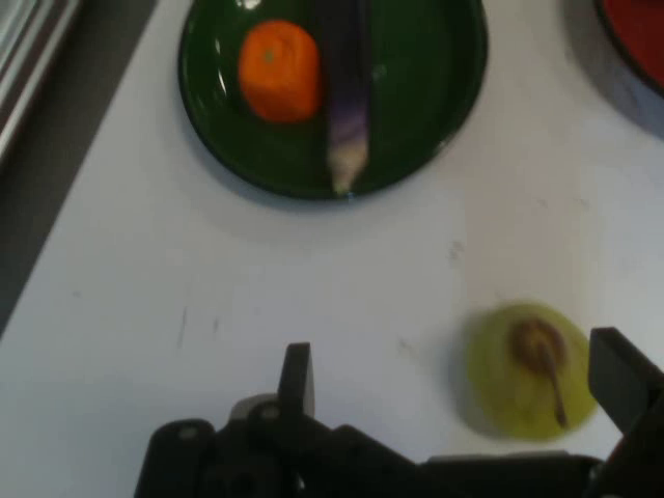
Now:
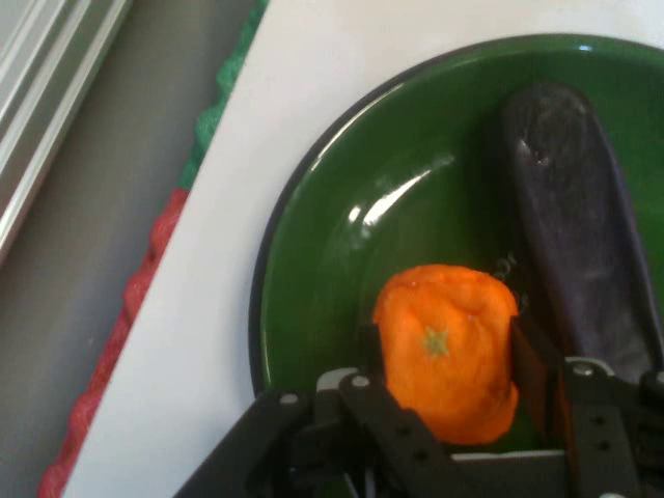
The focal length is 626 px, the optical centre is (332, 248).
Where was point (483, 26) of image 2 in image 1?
out of view
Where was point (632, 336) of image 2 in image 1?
[354, 58]
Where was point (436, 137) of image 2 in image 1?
out of view
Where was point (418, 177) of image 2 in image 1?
out of view
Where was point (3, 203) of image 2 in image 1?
[55, 22]
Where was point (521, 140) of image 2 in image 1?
out of view
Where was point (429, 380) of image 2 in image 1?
[251, 65]
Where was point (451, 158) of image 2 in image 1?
out of view
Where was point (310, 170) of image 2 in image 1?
out of view
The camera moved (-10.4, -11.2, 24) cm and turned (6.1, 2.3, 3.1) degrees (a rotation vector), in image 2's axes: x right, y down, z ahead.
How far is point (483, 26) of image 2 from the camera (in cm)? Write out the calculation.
Match in image 1: out of view, so can't triangulate
Depth by eye ≈ 28.9 cm
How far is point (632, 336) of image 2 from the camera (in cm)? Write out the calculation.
Match in image 1: (354, 58)
Lens distortion: small
With the camera's turn undone = (354, 58) rotated by (-6.1, -2.3, -3.1) degrees = (320, 129)
Parallax in x = 320 - 632 = -312 px
Pixels from centre = 320 - 332 = -12 px
Depth = (focal length × move right - pixels from centre × move ahead) / parallax = (626 × (-10.4) - (-12) × 24) / (-312) = (-6510.4 - (-288)) / (-312) = -6222.4 / (-312) = 19.9 cm
